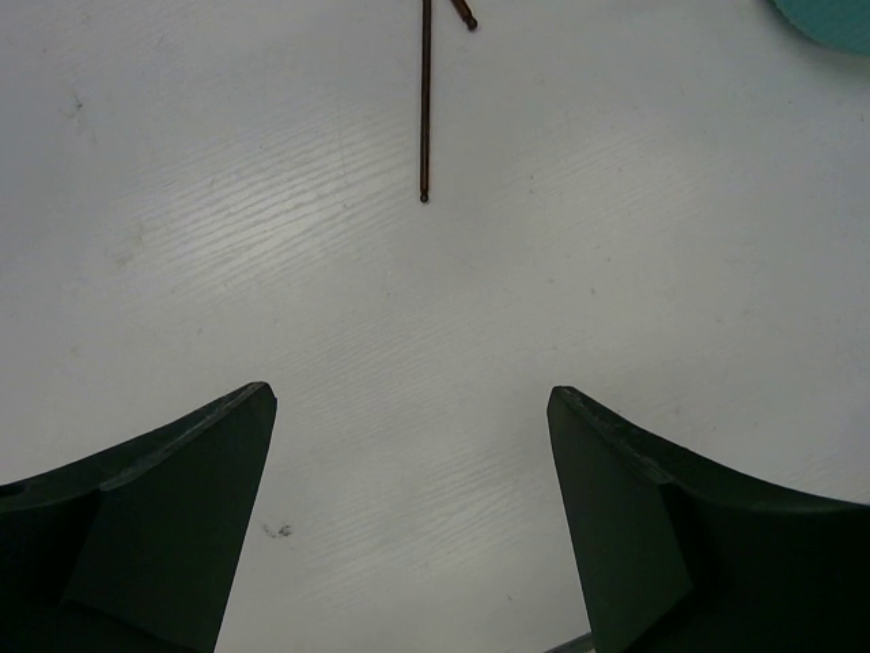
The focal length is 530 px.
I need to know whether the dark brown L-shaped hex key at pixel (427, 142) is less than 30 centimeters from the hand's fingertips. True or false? True
